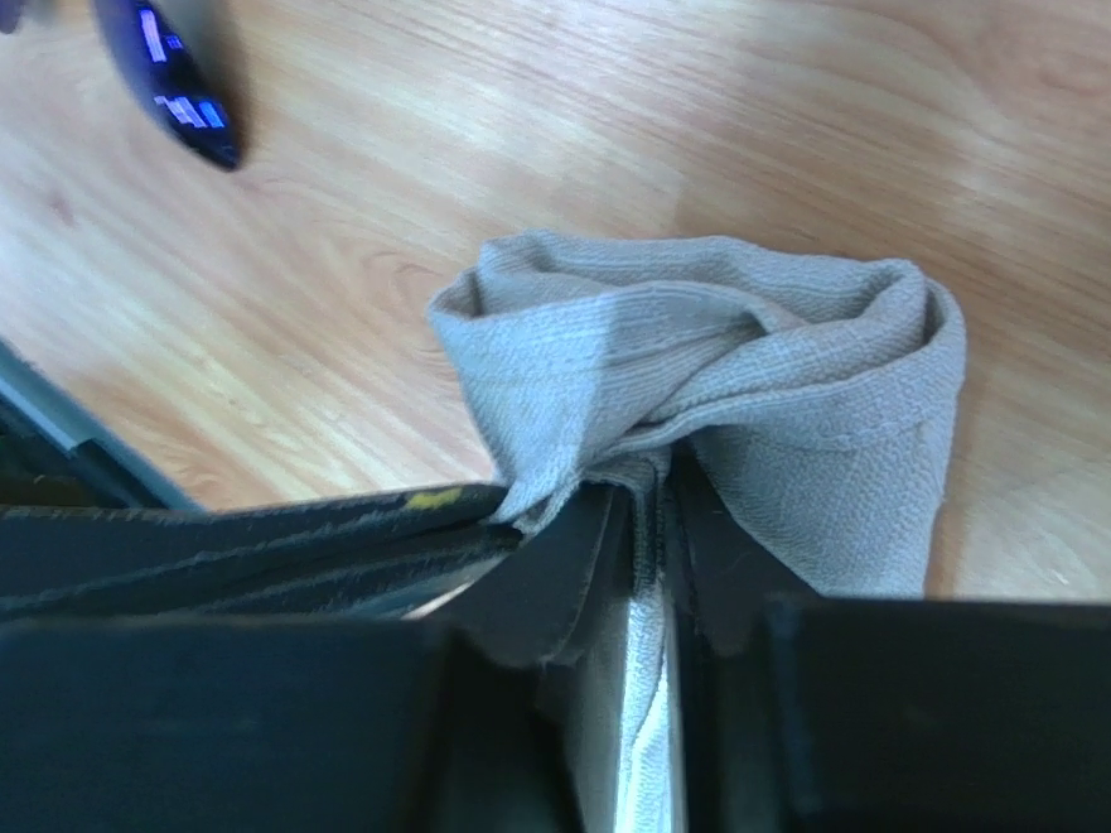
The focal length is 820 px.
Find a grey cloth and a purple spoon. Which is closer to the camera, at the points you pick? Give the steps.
Grey cloth: pixel (631, 345), depth ≈ 11.3 cm
Purple spoon: pixel (148, 52), depth ≈ 19.6 cm
Compare the depths: 11.3 < 19.6
Answer: grey cloth
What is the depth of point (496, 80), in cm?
15.9
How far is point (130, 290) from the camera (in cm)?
29.4
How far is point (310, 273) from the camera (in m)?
0.223
